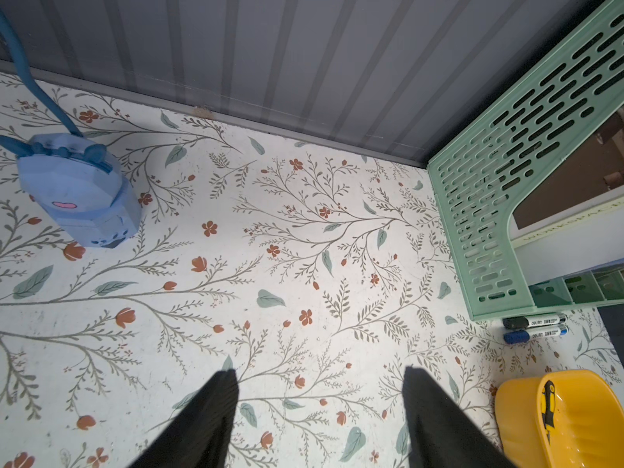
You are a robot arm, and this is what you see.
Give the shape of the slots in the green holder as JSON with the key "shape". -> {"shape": "elongated with rounded ends"}
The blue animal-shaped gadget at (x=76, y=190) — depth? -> 7.1 in
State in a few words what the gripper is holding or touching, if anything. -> Nothing, it is empty.
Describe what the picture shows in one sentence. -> A dark gripper reaches over a white surface with a floral pattern, with a blue animal-like gadget on the left, and a green perforated holder, two markers and a yellow container on the right.
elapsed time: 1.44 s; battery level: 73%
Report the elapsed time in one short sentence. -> The elapsed time is 1.44 s.
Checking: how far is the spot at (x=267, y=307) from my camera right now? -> 11.0 in
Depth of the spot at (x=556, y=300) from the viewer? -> 13.3 in
